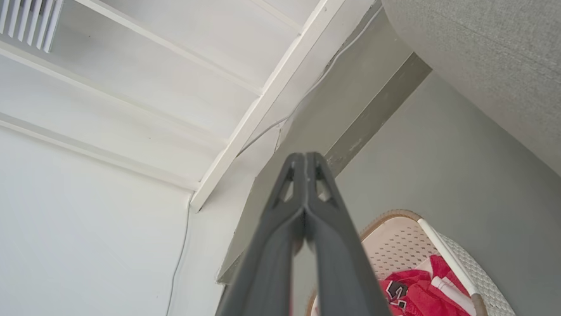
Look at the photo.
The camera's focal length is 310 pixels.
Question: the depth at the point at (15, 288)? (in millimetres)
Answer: 816 mm.

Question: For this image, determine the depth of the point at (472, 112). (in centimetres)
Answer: 54.4 cm.

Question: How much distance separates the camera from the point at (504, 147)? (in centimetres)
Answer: 47.8 cm.

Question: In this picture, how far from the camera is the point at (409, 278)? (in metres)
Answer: 0.508 m.

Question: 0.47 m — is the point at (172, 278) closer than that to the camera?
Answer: No.

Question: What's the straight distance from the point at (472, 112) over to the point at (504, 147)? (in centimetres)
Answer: 9.4 cm.

